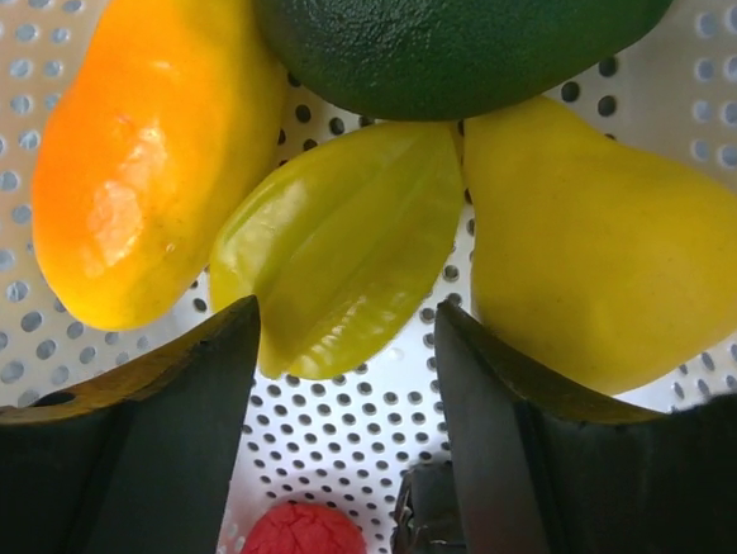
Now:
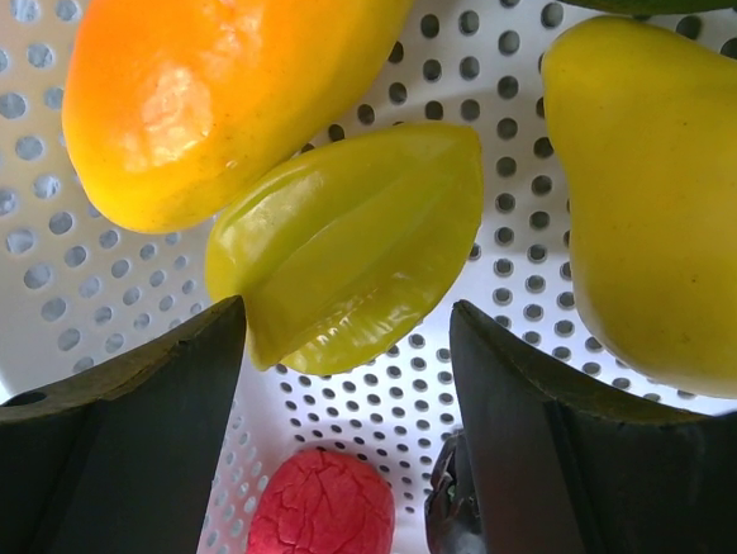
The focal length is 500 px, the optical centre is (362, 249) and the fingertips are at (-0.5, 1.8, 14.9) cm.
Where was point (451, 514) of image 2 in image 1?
[411, 544]
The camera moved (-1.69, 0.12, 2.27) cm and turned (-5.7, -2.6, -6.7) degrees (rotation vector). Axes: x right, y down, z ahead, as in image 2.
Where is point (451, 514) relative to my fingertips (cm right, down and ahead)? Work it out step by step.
In image 1: (411, 544)
Lens distortion: small
Corrected for the turn = (411, 544) rotated by (5.7, 2.6, 6.7) degrees = (400, 486)
Parallax in x = 400 - 451 = -51 px
Pixels from centre = 400 - 362 = 38 px
Depth = (focal length * move right - pixels from centre * move ahead) / parallax = (500 * (-1.69) - 38 * 2.27) / (-51) = (-845 - 86.26) / (-51) = -931.26 / (-51) = 18.3 cm
Right of the camera = (x - centre x) * depth / focal length = (451 - 362) * 18.3 / 500 = 3.3 cm
Down from the camera = (y - centre y) * depth / focal length = (514 - 249) * 18.3 / 500 = 9.7 cm
From the fingertips = (right, down, depth) - fingertips = (3.3, 9.7, 18.3) - (-0.5, 1.8, 14.9) = (3.8, 7.9, 3.4) cm
Would the fingertips close on that exact spot? no
